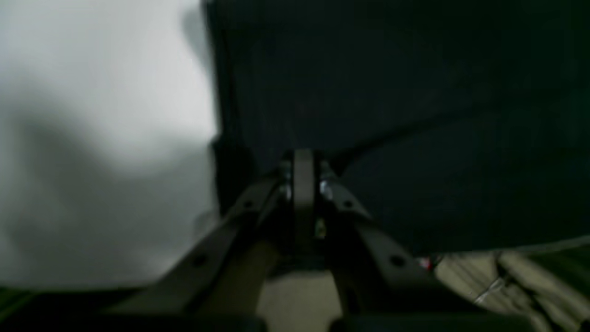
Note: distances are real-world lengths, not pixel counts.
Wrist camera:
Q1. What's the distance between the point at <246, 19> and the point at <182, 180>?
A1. 12.5 cm.

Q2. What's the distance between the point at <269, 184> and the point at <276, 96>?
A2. 10.2 cm.

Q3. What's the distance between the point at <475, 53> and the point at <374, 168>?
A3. 10.9 cm.

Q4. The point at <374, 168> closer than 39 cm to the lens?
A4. Yes.

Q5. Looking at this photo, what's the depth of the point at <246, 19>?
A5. 17.3 cm.

